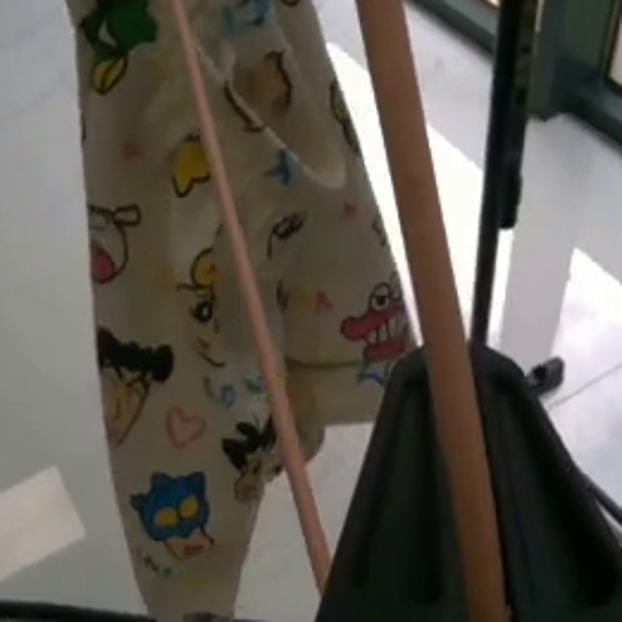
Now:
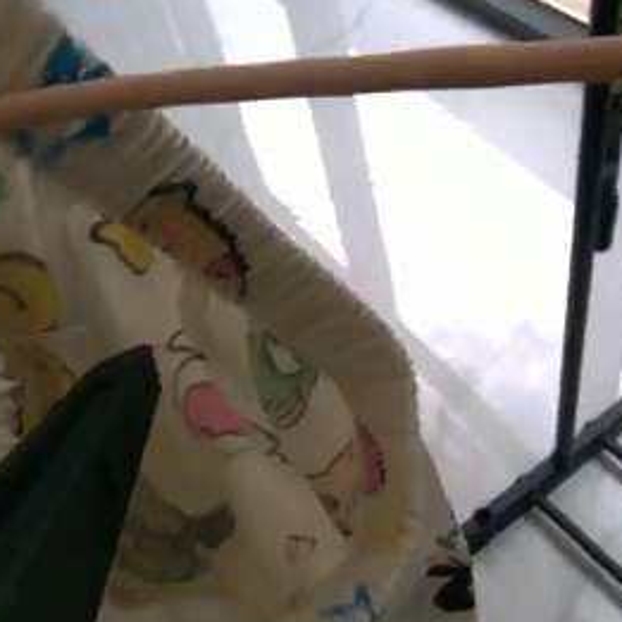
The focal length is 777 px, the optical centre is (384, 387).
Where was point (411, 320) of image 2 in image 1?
hidden
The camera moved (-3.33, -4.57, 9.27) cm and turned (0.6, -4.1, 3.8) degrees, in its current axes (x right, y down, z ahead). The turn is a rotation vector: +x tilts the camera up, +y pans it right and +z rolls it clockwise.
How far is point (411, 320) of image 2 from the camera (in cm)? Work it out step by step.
Match in image 1: hidden, so can't triangulate
Depth by eye: about 150.0 cm
